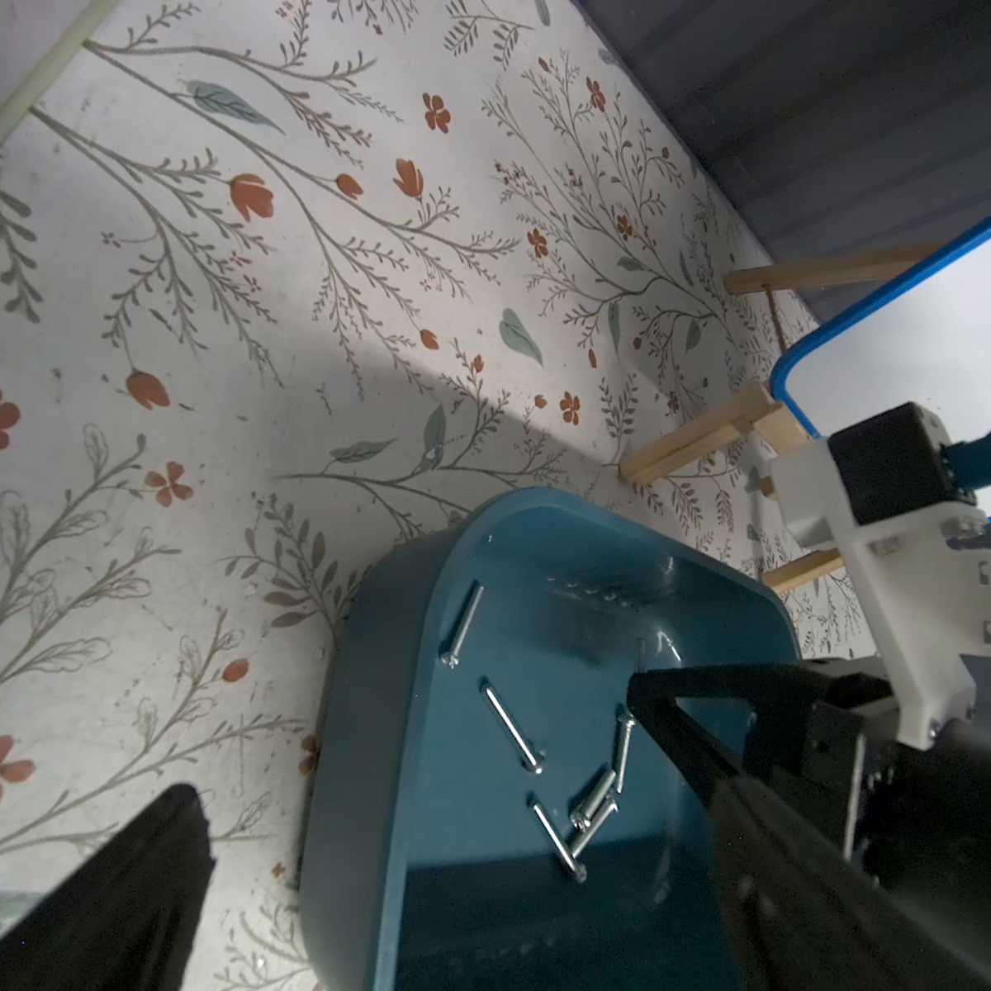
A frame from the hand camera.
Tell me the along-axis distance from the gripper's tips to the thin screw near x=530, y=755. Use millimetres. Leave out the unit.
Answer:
95
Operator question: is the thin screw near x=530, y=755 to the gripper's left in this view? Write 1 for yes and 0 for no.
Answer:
0
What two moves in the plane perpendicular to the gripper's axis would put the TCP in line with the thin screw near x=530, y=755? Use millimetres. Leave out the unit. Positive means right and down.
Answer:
(31, 103)
